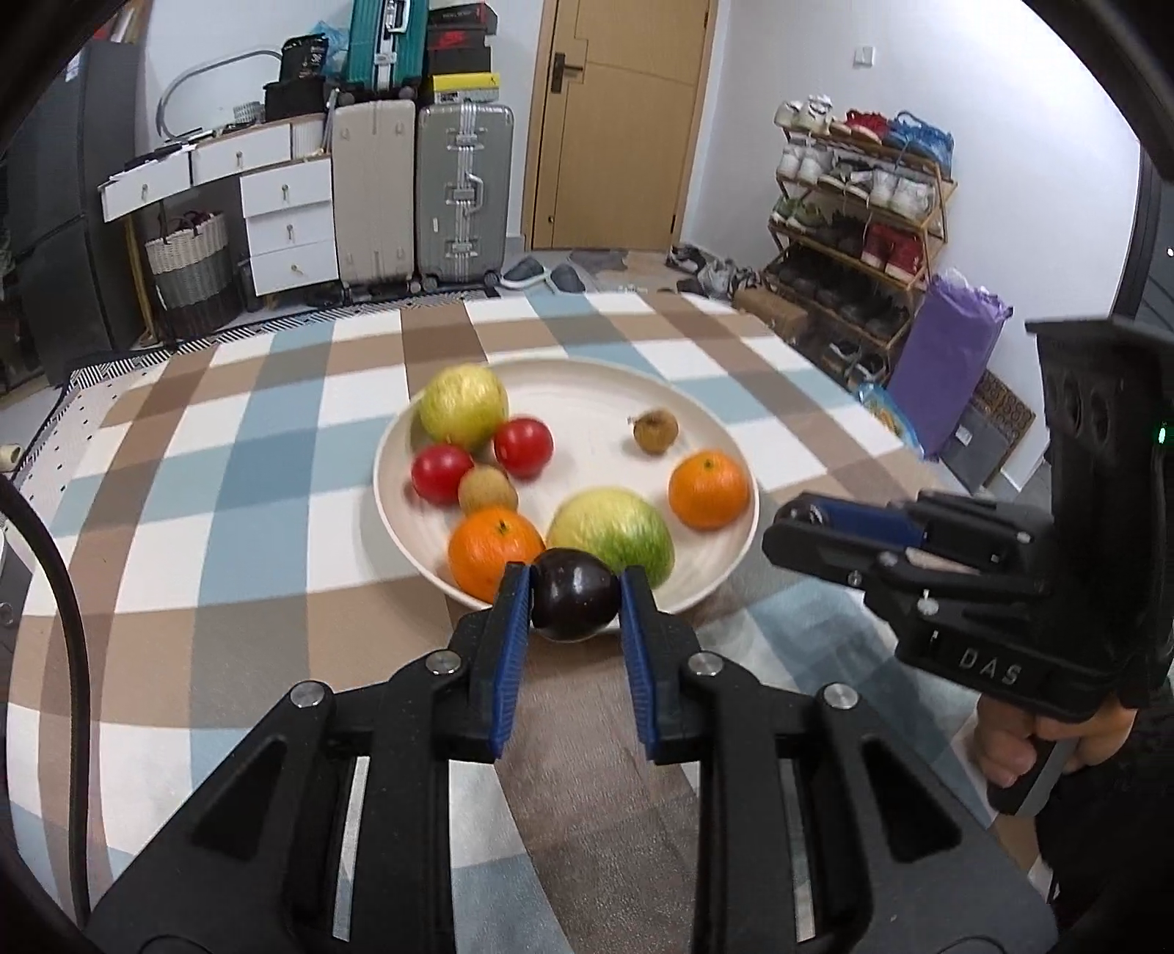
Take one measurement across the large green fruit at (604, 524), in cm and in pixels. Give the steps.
True size ≈ 5.5 cm
Opposite edges: (559, 507), (674, 552)
Size in the image = √((674 - 559)² + (552 - 507)²) = 123 px
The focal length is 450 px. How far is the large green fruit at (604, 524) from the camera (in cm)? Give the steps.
Distance from the camera = focal length · true size / size in the image = 450 · 5.5 / 123 = 20.1 cm
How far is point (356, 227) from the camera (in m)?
1.452
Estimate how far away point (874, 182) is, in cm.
112.2
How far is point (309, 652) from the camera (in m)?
0.174
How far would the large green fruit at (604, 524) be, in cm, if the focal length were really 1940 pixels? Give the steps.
Distance from the camera = focal length · true size / size in the image = 1940 · 5.5 / 123 = 86.7 cm
